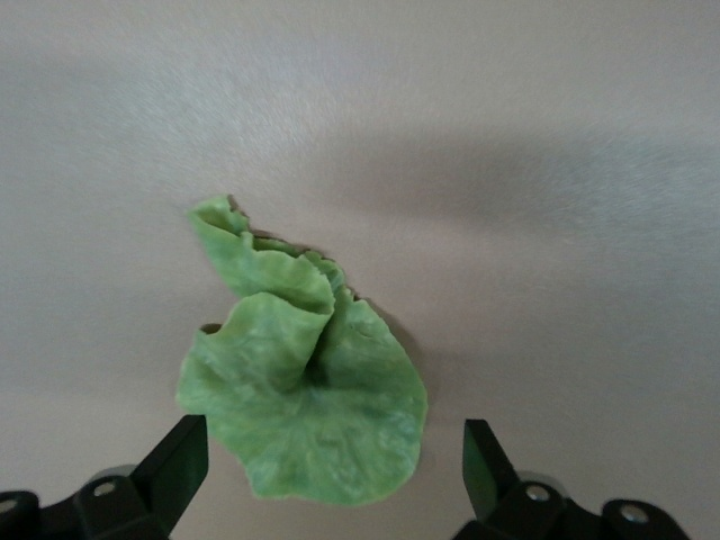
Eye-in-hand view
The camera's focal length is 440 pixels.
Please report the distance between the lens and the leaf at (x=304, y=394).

7.8 inches

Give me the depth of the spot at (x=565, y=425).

7.8 inches

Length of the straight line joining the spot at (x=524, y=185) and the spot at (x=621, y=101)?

1.8 inches

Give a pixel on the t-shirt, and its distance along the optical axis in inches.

I can't spot any t-shirt.

